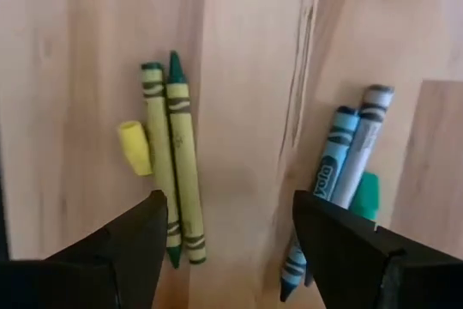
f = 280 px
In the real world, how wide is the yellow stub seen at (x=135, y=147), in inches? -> Roughly 0.4 inches.
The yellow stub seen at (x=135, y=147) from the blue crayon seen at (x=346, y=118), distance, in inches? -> Roughly 3.3 inches.
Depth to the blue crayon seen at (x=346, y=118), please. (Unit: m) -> Roughly 0.107 meters.
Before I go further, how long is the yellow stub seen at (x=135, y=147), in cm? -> Roughly 2.4 centimeters.
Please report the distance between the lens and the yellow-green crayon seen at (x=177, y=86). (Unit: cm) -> Roughly 11.0 centimeters.
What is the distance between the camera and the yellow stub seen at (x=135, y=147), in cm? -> Roughly 11.5 centimeters.
